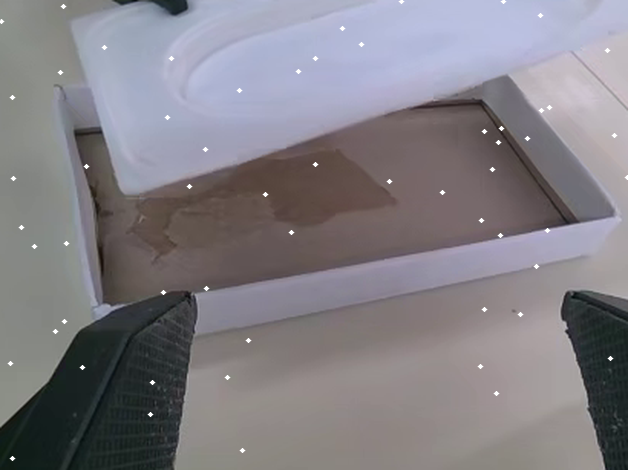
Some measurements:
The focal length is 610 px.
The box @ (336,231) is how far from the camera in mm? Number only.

218

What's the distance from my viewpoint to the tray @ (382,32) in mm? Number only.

181

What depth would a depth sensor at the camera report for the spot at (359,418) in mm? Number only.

168

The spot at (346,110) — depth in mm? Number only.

154

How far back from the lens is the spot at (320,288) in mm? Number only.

185

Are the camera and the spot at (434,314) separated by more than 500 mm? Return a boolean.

False

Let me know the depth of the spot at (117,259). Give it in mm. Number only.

195

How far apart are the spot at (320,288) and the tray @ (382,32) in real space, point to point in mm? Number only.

78

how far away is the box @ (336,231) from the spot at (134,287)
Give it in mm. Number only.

72

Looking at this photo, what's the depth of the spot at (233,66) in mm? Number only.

173

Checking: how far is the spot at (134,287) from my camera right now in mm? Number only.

188

